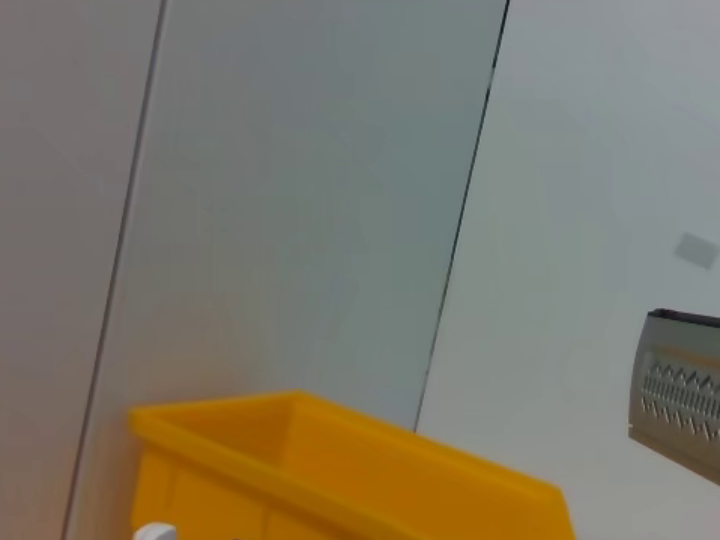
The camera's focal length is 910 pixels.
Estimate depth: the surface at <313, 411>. approx. 570 mm
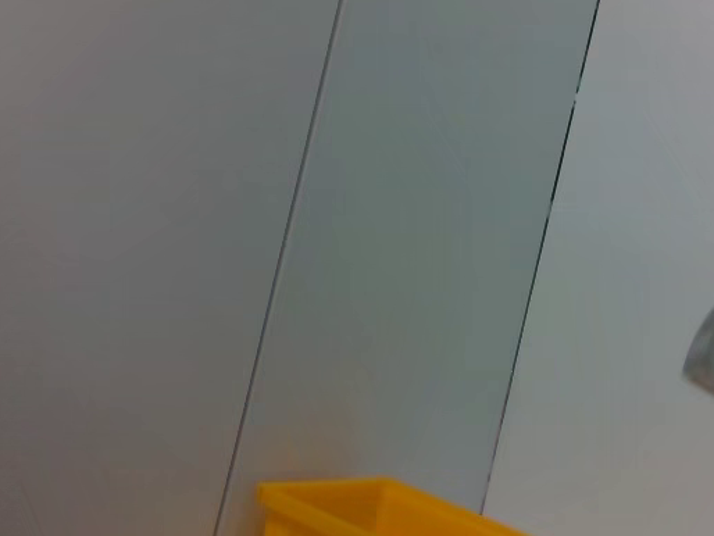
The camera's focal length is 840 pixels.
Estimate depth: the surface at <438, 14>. approx. 633 mm
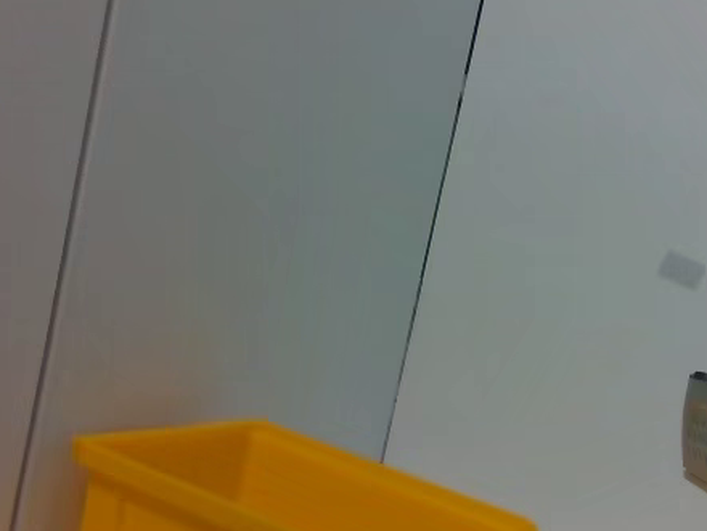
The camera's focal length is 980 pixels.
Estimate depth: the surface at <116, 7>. approx. 448 mm
